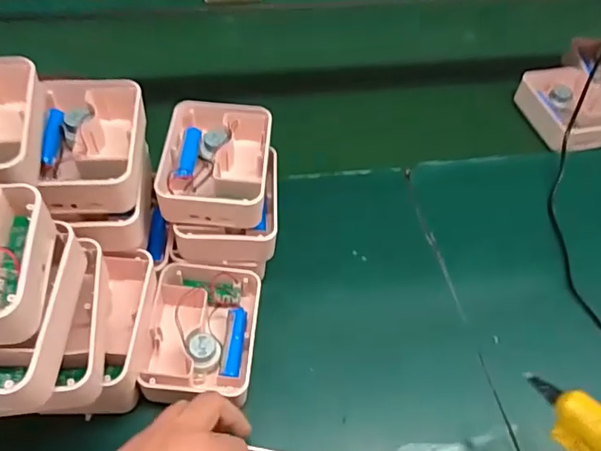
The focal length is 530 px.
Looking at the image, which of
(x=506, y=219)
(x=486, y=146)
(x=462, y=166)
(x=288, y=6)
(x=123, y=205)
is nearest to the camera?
(x=123, y=205)

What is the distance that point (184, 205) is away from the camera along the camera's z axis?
1.569 ft

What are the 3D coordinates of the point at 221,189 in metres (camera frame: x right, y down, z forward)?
(-0.075, -0.034, 0.493)

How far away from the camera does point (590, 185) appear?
0.711 meters

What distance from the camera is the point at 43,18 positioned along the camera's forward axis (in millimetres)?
867

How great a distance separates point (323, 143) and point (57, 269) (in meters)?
0.611

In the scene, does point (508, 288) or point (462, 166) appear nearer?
point (508, 288)

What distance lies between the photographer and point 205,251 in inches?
20.20

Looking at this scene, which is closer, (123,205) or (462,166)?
(123,205)

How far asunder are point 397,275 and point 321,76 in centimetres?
45.4

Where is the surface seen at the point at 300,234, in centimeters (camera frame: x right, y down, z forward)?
(0.0, 1.2, 65.5)

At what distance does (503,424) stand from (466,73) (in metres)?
0.591

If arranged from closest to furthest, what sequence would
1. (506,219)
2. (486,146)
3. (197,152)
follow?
(197,152), (506,219), (486,146)

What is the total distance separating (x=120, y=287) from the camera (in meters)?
0.481

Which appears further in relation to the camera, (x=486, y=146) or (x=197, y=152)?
(x=486, y=146)

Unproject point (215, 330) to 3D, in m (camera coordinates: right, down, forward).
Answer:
(-0.081, 0.100, 0.498)

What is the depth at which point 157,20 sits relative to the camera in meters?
0.903

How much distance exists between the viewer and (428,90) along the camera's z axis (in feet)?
2.904

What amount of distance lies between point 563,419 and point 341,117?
61.1cm

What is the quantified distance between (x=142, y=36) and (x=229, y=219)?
572 millimetres

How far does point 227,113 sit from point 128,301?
207mm

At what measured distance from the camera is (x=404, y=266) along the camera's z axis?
61.8 cm

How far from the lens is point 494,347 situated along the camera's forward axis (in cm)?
54.7
